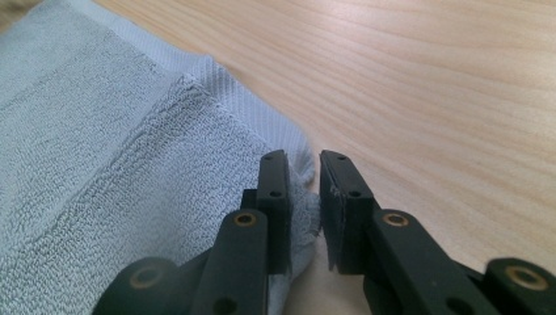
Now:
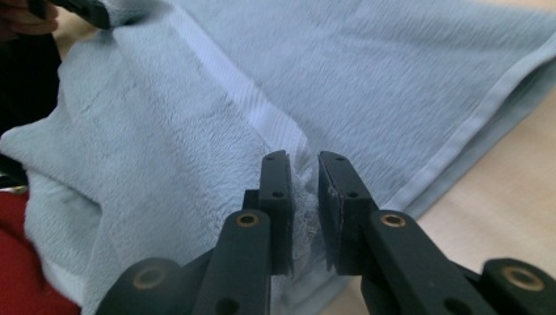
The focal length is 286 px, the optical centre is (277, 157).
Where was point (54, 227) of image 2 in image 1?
out of view
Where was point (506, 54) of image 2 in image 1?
hidden
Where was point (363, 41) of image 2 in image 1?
[114, 191]
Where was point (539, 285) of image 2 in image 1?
on the gripper
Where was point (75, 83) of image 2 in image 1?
out of view
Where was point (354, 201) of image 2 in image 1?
on the gripper
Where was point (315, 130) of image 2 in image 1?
moved
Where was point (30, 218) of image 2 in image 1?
out of view
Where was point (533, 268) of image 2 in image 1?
on the gripper
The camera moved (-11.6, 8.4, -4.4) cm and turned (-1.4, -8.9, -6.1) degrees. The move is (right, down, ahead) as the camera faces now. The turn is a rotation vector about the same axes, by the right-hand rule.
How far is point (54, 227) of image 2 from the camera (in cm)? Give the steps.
Match in image 1: out of view, so can't triangulate
Estimated depth ≈ 20.3 cm
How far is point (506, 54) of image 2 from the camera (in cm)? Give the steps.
Match in image 1: hidden, so can't triangulate
Estimated depth ≈ 14.7 cm
